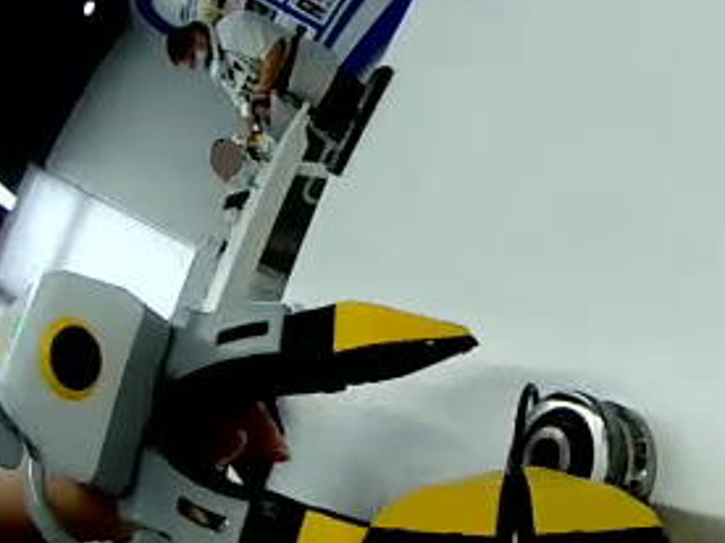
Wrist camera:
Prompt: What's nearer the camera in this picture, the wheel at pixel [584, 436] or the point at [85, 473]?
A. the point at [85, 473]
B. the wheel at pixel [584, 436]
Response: B. the wheel at pixel [584, 436]

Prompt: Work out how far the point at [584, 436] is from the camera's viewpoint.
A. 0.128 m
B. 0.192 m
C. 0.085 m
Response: A. 0.128 m

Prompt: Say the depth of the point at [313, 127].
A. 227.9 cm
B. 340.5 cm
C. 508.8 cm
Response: A. 227.9 cm

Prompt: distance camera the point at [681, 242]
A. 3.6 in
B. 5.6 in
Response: B. 5.6 in

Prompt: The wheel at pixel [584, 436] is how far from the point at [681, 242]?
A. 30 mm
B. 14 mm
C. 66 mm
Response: C. 66 mm

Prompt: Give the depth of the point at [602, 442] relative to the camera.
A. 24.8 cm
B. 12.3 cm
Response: B. 12.3 cm

